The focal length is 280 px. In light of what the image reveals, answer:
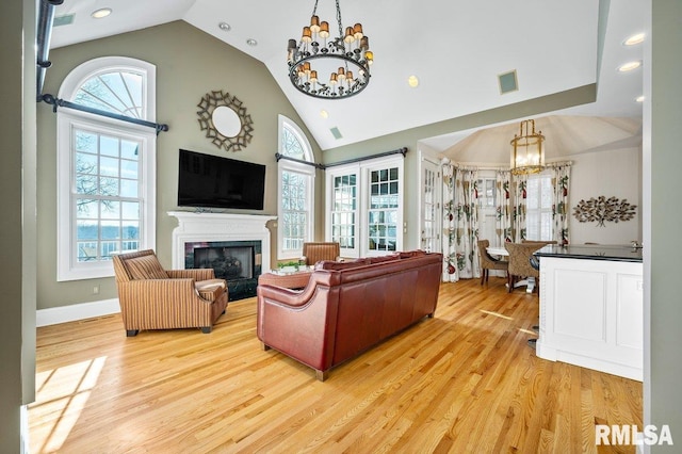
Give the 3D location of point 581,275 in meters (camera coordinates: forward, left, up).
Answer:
(2.46, -2.11, -0.43)

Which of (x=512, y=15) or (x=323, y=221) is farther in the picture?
(x=323, y=221)

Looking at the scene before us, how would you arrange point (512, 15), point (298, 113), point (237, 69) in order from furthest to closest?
point (298, 113) → point (237, 69) → point (512, 15)

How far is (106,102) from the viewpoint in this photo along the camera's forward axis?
12.8ft

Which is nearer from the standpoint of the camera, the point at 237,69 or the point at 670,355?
the point at 670,355

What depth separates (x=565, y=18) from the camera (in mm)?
3225

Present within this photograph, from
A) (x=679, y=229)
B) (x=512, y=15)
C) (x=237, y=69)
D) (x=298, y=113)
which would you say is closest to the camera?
(x=679, y=229)

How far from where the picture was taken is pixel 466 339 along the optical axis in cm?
300

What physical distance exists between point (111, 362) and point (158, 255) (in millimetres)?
2081

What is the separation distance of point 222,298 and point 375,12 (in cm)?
446

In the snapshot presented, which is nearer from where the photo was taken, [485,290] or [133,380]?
[133,380]

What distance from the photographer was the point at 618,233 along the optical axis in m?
5.30

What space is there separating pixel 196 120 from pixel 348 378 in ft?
14.8

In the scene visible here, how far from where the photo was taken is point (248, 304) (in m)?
4.41

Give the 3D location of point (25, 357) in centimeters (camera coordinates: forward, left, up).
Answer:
(123, 139, -57)

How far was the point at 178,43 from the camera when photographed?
4438 millimetres

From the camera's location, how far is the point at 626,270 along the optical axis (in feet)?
7.41

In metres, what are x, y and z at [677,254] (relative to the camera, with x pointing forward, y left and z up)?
(1.08, -1.30, -0.10)

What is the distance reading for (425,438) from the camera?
159 centimetres

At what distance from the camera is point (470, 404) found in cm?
190

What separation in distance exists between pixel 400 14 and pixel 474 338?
14.2ft

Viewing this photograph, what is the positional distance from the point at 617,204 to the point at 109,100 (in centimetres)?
874

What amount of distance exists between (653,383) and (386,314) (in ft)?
5.98
